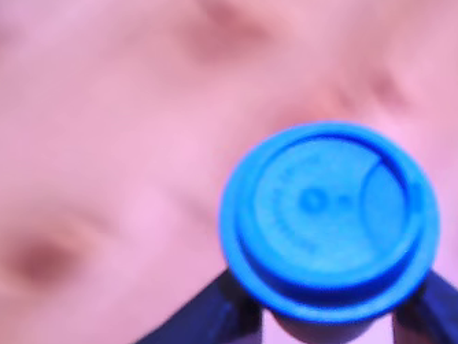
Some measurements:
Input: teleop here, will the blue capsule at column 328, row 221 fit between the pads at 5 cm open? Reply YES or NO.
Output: YES.
